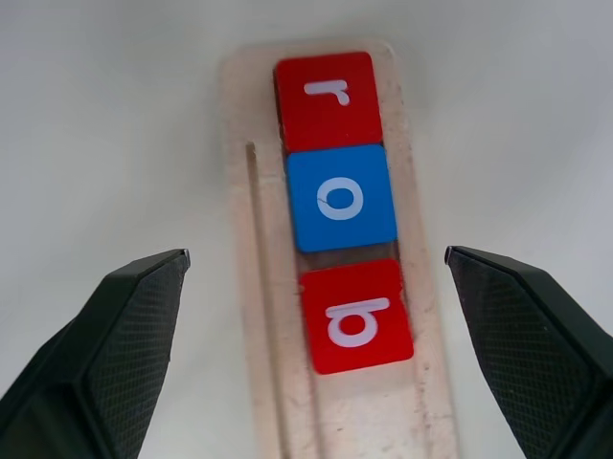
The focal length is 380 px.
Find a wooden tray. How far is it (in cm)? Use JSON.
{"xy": [253, 114], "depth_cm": 12.9}
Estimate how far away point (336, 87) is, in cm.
12.2
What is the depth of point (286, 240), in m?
0.123
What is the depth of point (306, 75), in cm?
12.2
